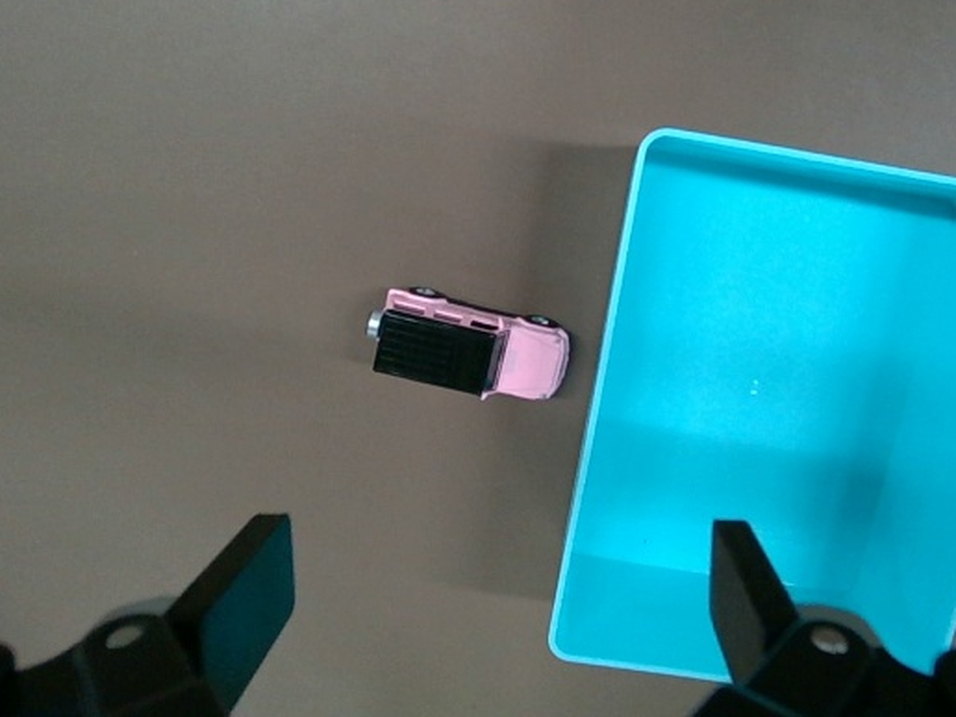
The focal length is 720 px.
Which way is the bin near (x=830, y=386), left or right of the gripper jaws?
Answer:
right
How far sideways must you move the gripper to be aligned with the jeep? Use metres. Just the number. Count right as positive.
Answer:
-0.039
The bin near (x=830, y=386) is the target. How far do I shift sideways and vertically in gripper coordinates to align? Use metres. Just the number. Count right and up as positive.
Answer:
[0.205, -0.055]
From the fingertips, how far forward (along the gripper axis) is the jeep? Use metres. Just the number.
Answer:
0.284
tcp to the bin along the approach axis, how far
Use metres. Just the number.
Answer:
0.325
